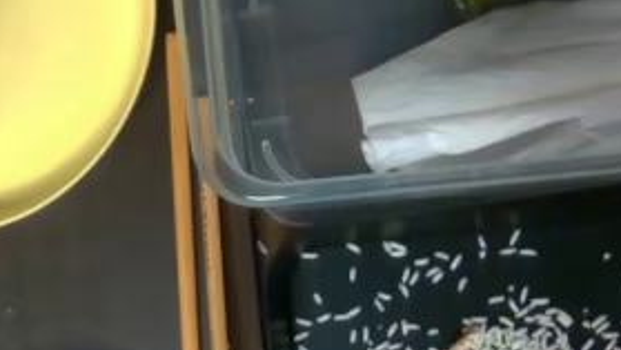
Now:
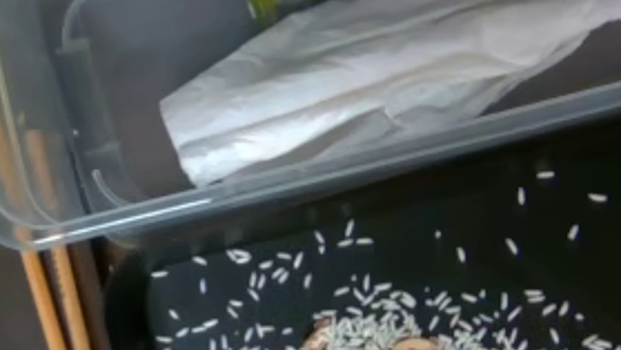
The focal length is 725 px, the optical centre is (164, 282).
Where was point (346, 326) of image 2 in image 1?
[495, 336]
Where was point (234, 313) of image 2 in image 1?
[381, 306]
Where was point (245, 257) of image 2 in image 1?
[402, 251]
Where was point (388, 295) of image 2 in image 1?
[544, 311]
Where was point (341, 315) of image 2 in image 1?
[492, 324]
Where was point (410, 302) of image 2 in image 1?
[566, 321]
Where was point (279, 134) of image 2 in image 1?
[473, 130]
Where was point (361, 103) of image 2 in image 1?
[562, 110]
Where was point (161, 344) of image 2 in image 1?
[300, 327]
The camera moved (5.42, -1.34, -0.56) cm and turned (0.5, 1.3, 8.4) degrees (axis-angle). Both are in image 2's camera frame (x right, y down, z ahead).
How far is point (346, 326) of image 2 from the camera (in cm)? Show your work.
Same point in image 1: (495, 336)
Lens distortion: small
Corrected for the turn = (495, 336) rotated by (-0.5, -1.3, -8.4) degrees = (480, 294)
Parallax in x = 480 - 346 = 134 px
Pixels from centre = 480 - 164 = 316 px
Depth = (focal length · move right - pixels from centre · move ahead) / parallax = (725 · 5.42 - 316 · (-0.56)) / 134 = (3929.5 - (-176.96)) / 134 = 4106.46 / 134 = 30.6 cm
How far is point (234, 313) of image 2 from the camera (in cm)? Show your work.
Same point in image 1: (381, 306)
Lens distortion: small
Corrected for the turn = (381, 306) rotated by (-0.5, -1.3, -8.4) degrees = (365, 282)
Parallax in x = 365 - 234 = 131 px
Pixels from centre = 365 - 164 = 201 px
Depth = (focal length · move right - pixels from centre · move ahead) / parallax = (725 · 5.42 - 201 · (-0.56)) / 131 = (3929.5 - (-112.56)) / 131 = 4042.06 / 131 = 30.9 cm
